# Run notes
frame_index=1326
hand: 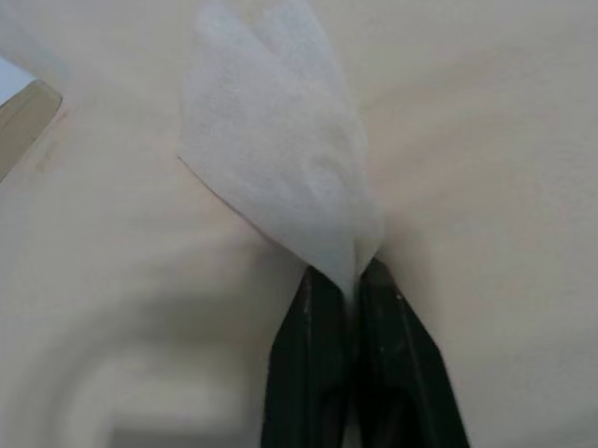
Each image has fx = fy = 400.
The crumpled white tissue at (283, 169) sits 95 mm from the camera.
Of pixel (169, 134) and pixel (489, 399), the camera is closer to pixel (489, 399).
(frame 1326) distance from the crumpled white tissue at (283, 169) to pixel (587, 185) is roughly 73 mm
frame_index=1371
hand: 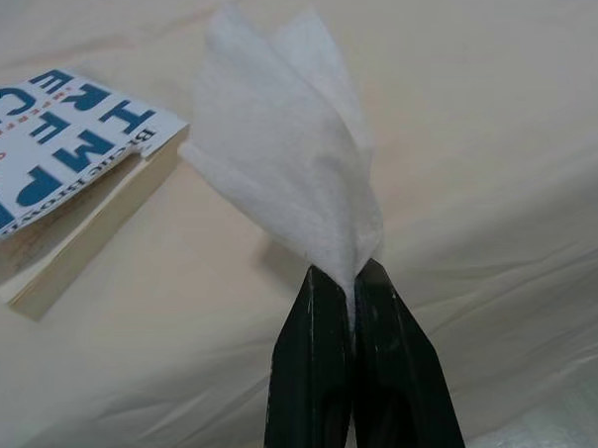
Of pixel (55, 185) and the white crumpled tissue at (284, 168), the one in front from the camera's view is the white crumpled tissue at (284, 168).
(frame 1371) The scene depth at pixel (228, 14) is 105 mm.
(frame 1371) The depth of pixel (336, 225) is 89 mm.
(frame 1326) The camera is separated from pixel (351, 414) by 77 mm.
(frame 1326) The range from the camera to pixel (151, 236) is 106 mm.
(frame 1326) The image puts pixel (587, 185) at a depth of 95 mm.
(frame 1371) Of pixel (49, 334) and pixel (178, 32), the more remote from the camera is pixel (178, 32).
